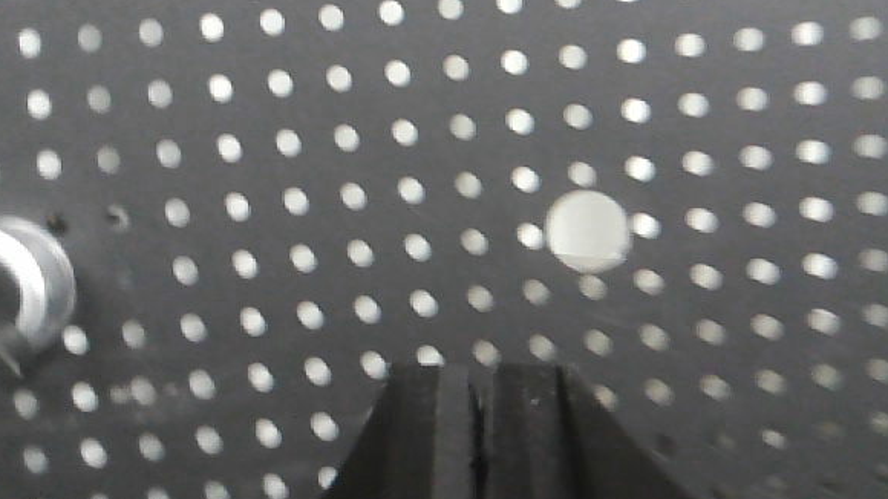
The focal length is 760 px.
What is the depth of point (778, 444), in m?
0.20
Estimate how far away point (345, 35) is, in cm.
19.1
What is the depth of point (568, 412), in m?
0.10
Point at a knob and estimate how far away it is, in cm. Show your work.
Location: (22, 294)
Opposite edges: (33, 224), (33, 355)
Span in pixels = 355 - 224 = 131 px
Actual span ≈ 3.3 cm
Distance = focal length · actual span / span in pixels = 760 · 3.3 / 131 = 19.1 cm
